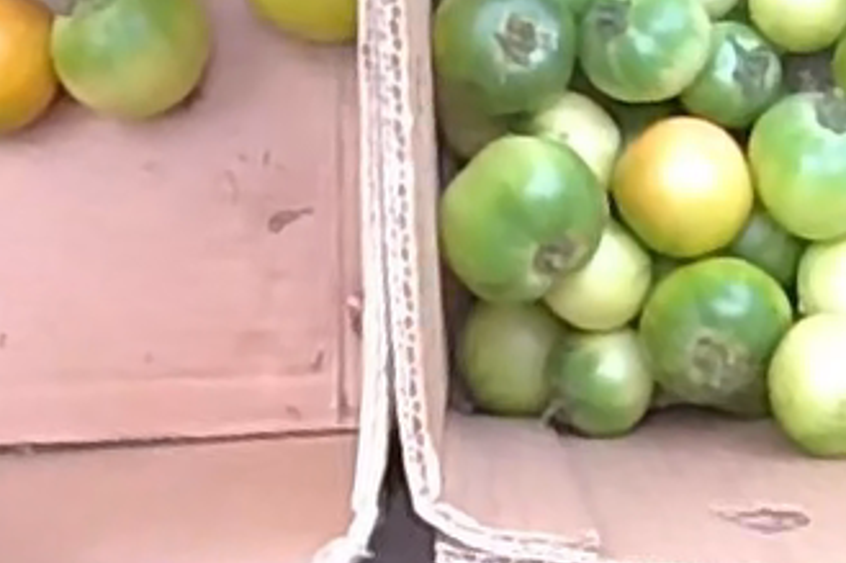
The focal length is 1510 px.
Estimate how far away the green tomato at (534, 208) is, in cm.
42.3
